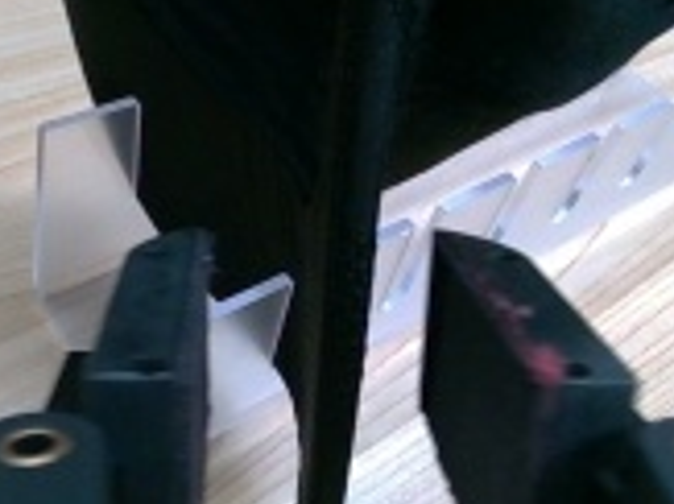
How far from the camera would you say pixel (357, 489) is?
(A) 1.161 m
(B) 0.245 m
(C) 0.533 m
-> (B) 0.245 m
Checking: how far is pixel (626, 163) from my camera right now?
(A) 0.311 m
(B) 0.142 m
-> (A) 0.311 m
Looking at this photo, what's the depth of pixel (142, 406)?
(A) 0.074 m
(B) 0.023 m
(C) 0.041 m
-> (A) 0.074 m
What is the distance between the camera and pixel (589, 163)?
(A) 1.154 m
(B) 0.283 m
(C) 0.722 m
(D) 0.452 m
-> (B) 0.283 m
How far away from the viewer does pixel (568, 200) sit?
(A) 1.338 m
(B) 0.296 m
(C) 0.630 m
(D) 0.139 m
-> (B) 0.296 m
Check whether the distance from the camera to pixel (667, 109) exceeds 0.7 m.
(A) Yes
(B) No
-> (B) No
